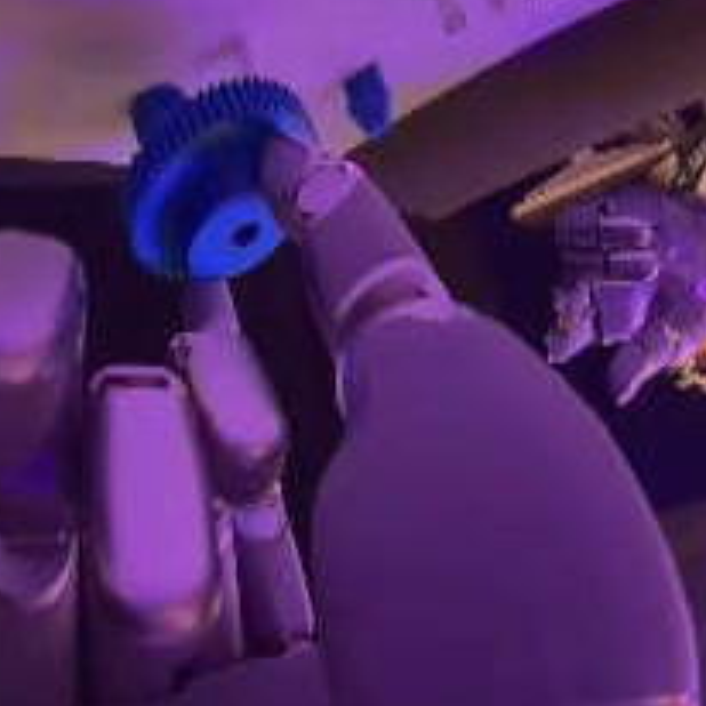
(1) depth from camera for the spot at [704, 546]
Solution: About 2.407 m
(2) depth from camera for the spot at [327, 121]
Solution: About 0.239 m
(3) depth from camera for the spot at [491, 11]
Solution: About 0.186 m
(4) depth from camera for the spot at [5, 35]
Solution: About 0.091 m
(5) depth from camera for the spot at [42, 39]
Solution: About 0.100 m
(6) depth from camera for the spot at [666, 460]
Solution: About 2.497 m
